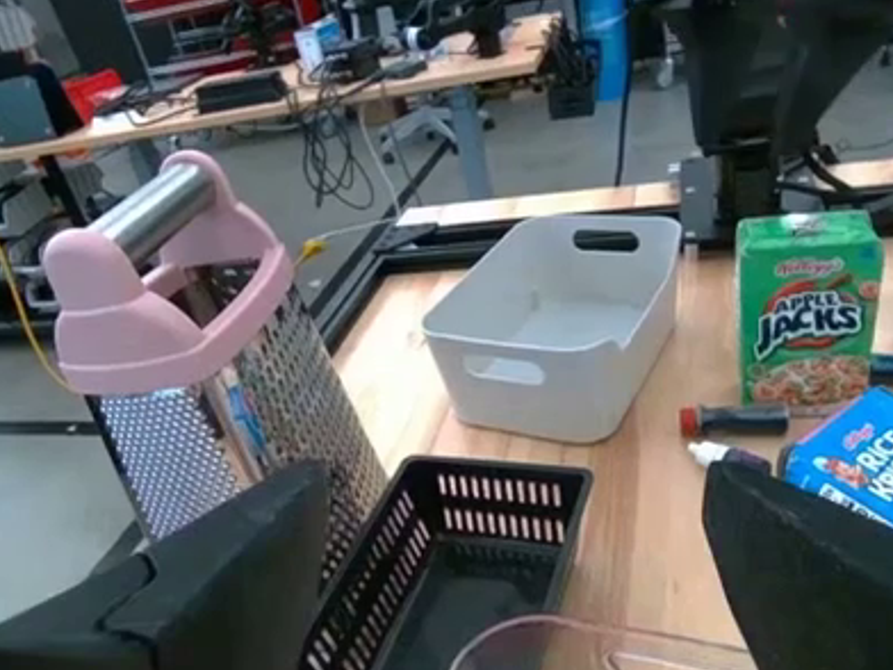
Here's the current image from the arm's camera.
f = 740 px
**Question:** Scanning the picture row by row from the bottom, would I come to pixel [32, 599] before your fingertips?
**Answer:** Yes

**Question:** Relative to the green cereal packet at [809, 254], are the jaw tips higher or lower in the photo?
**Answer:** Lower

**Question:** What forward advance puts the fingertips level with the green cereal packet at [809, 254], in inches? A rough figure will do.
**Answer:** 13 inches

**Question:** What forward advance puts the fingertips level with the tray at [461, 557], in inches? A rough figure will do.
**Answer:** 11 inches

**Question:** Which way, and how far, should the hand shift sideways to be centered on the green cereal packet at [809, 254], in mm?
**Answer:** Right: 191 millimetres

